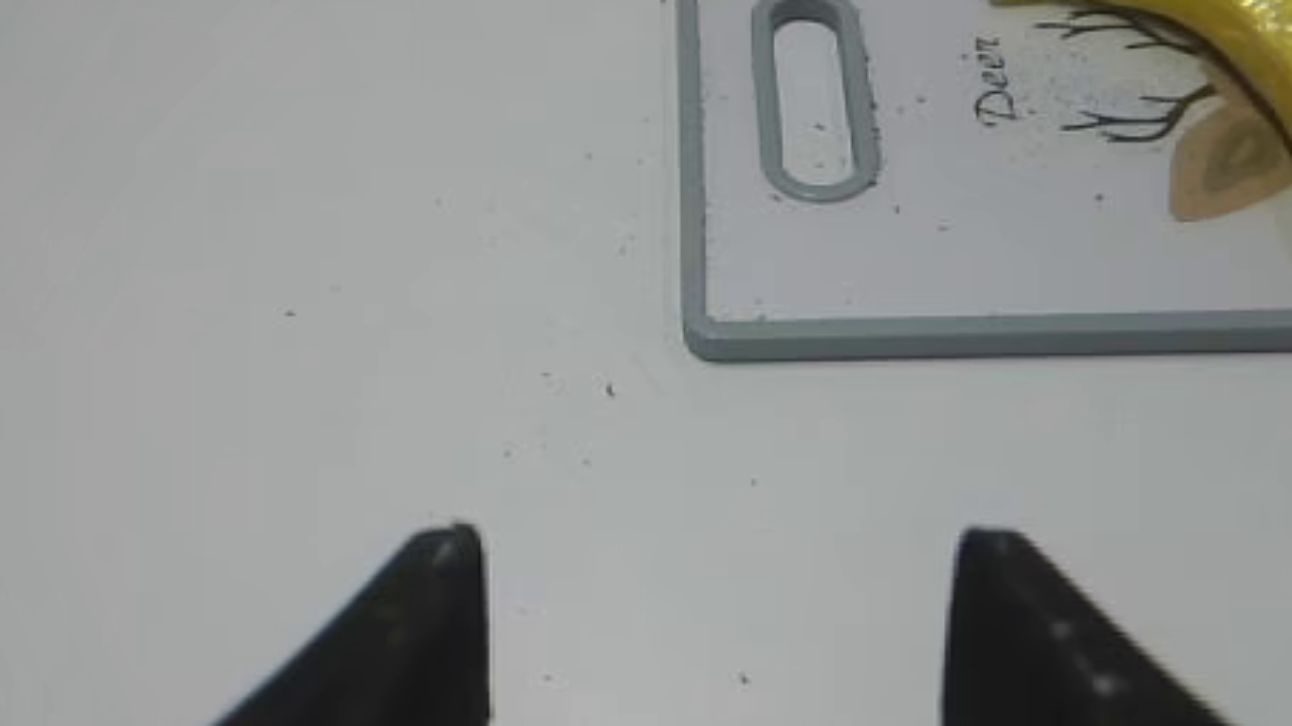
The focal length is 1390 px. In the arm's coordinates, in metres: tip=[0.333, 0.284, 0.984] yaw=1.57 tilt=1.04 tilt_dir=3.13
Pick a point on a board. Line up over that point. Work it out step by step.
Board: at (1008, 177)
Spot straight below the gripper: below the picture
Error right in the picture ≈ 0.106 m
Error up in the picture ≈ 0.259 m
Picture right, in the arm's axes = (cos(yaw), sin(yaw)) = (cos(1.57), sin(1.57)) = (0.001, 1.000)
Picture up, in the arm's axes = (-sin(yaw), cos(yaw)) = (-1.000, 0.001)
Move = error right × picture right + error up × picture up = 0.106 × (0.001, 1.000) + 0.259 × (-1.000, 0.001) = (-0.259, 0.106) m
New position = tip + move = (0.333, 0.284) + (-0.259, 0.106) = (0.074, 0.390) m
Length of the move = √((-0.259)² + 0.106²) = 0.280 m
Lined up already (within 0.02 m)? 0.280 ≥ 0.02, so no
